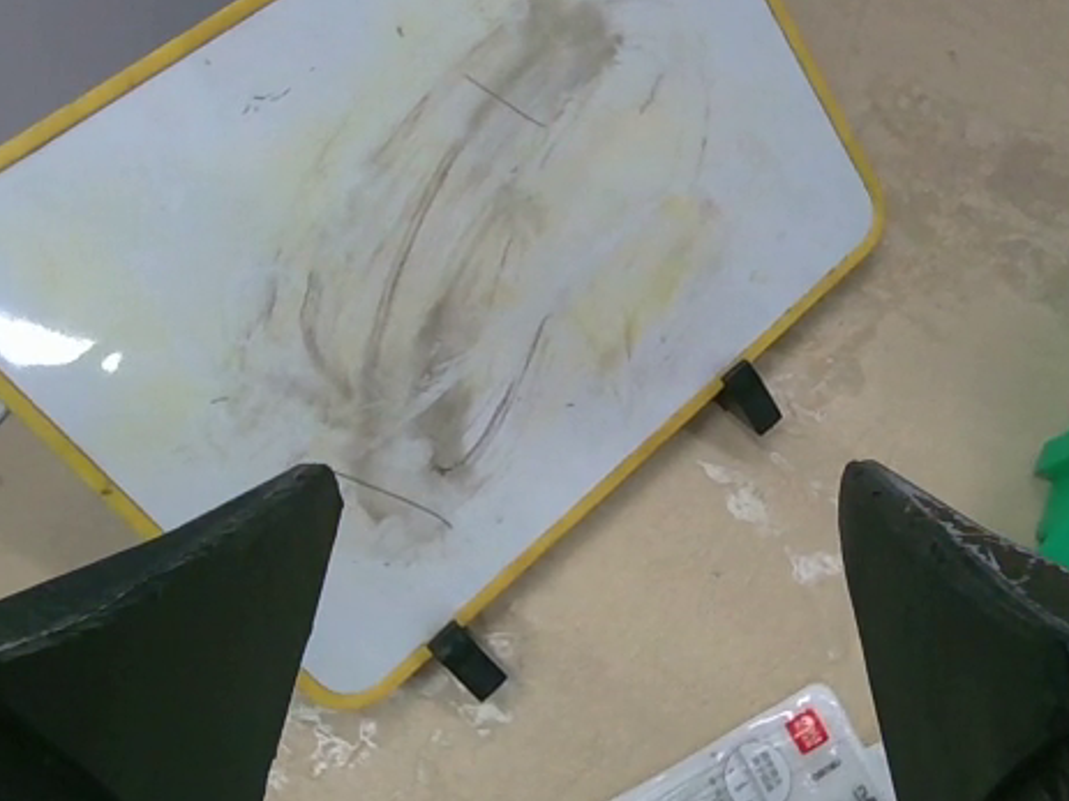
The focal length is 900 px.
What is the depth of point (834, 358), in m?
0.40
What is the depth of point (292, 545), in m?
0.12
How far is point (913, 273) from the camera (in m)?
0.41
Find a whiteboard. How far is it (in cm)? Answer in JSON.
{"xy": [435, 231], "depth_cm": 30.8}
